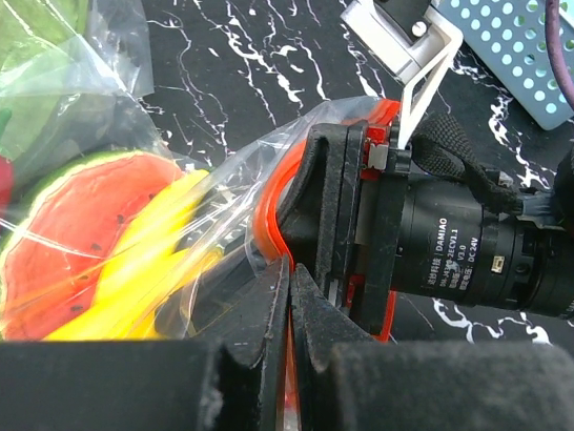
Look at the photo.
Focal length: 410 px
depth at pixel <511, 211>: 0.162 m
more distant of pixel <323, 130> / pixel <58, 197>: pixel <58, 197>
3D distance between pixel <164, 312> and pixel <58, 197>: 0.085 m
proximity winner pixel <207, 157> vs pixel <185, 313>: pixel <185, 313>
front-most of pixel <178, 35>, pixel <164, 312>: pixel <164, 312>
